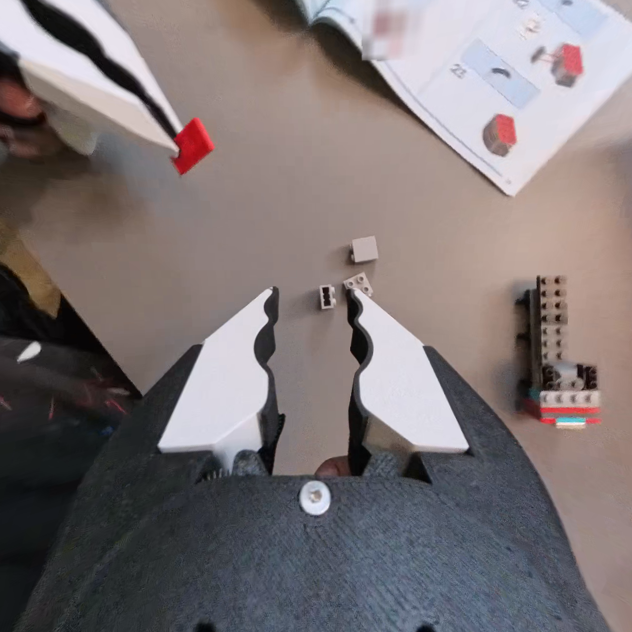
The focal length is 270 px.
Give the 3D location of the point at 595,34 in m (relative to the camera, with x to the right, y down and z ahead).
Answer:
(0.185, -0.186, 0.175)

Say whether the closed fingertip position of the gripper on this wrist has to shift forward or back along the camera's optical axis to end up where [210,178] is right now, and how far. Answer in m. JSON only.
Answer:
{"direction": "forward", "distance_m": 0.052}

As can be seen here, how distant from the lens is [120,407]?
224mm

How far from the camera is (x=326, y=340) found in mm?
199

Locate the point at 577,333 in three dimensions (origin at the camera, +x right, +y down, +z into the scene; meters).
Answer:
(0.179, 0.012, 0.181)

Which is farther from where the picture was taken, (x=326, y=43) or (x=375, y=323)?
(x=326, y=43)

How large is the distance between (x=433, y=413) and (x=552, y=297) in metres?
0.159

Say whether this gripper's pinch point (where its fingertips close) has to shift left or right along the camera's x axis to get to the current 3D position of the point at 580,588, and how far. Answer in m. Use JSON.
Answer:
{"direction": "right", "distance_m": 0.045}

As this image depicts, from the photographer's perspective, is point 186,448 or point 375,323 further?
point 375,323

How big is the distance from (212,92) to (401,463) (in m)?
0.268

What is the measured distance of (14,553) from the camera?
0.468 feet

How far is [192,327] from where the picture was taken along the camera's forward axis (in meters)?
0.209

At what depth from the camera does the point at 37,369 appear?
21.4cm

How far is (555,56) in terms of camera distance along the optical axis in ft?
0.584

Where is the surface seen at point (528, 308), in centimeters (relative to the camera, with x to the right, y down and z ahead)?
(14.7, -0.5, 18.4)

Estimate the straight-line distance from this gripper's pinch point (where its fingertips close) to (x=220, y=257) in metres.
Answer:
0.095

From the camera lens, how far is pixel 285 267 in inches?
7.92

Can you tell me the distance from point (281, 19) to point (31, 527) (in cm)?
36.9

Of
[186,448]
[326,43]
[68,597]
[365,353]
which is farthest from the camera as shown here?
[326,43]

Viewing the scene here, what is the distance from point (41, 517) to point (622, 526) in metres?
0.371

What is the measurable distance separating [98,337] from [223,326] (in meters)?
0.182

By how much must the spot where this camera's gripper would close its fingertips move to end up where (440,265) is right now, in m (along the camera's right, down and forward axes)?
(0.090, -0.022, 0.037)

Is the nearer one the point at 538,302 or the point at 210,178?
the point at 538,302

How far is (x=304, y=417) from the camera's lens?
0.661 ft

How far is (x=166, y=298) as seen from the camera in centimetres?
21.1

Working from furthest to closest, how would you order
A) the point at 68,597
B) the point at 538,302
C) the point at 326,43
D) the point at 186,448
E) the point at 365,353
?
the point at 326,43 > the point at 538,302 > the point at 365,353 > the point at 186,448 > the point at 68,597

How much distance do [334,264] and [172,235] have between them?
130 millimetres
